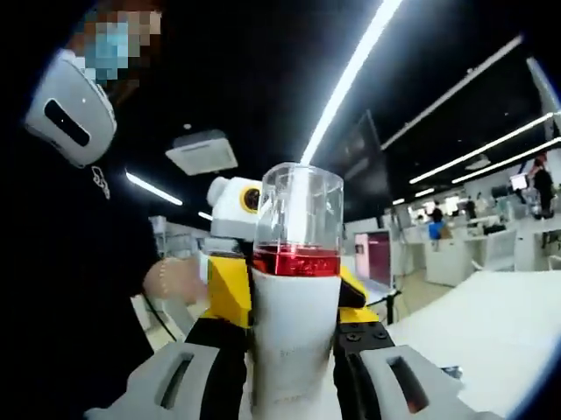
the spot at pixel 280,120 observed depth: 2.4 m
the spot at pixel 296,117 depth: 2.4 m
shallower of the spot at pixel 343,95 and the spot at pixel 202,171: the spot at pixel 343,95
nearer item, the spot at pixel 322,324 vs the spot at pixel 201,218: the spot at pixel 322,324
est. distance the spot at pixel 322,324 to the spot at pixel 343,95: 2.2 m
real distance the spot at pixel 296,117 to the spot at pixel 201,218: 4.7 m
